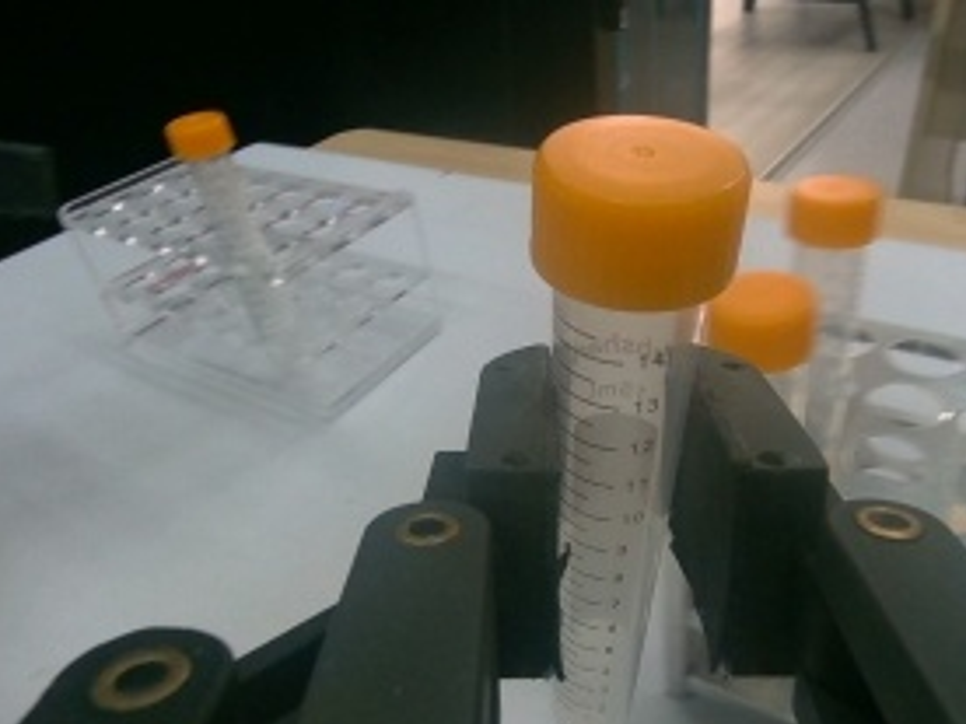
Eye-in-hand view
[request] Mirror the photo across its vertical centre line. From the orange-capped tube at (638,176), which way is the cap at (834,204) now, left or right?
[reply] left
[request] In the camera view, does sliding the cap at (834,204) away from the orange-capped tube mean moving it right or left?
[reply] right
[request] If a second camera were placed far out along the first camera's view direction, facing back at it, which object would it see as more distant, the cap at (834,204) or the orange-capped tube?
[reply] the orange-capped tube
